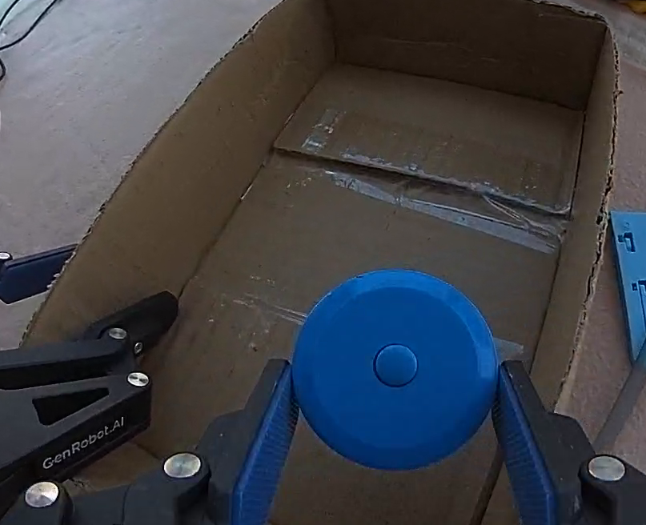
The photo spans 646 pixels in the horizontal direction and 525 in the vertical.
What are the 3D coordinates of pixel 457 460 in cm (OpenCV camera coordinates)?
(4.7, 7.3, 16.7)

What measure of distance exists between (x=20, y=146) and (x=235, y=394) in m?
0.28

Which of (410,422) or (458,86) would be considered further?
(458,86)

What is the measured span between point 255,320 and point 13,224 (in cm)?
19.7

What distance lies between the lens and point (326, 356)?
0.370 ft

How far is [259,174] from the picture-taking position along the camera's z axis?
255 mm

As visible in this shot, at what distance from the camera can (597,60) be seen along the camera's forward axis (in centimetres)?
20.4

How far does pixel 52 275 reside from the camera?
206mm

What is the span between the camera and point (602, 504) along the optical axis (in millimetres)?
63

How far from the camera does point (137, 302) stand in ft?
0.67

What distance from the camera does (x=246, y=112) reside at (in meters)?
0.24

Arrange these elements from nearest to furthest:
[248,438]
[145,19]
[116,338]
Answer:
[248,438]
[116,338]
[145,19]

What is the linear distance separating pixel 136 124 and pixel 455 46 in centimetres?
20.7

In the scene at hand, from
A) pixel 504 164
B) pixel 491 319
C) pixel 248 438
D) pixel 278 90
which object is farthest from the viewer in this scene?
pixel 278 90

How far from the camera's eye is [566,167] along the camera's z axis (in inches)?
8.56

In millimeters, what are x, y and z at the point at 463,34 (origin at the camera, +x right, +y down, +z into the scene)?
(73, -123, 239)

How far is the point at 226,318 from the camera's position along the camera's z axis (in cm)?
21.4

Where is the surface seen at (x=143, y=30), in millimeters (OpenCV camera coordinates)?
(-159, -194, 372)

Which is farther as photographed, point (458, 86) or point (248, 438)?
point (458, 86)

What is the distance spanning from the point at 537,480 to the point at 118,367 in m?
0.14

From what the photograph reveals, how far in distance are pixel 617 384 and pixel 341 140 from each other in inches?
6.98

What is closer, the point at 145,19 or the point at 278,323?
the point at 278,323

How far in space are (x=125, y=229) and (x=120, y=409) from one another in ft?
0.26
